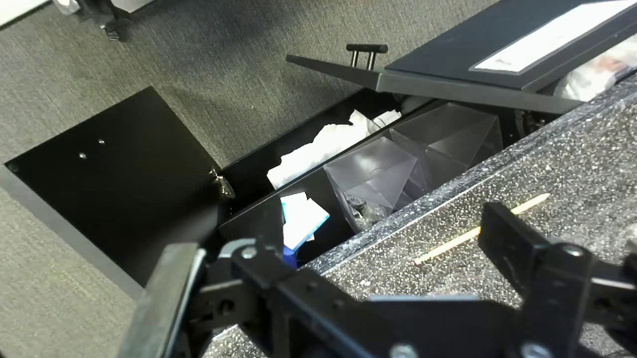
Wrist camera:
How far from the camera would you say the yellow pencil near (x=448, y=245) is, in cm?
44.9 centimeters
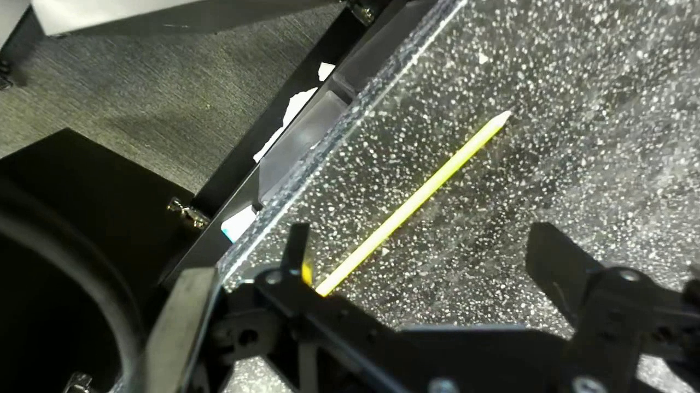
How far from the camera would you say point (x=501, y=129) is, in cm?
23.6 centimeters
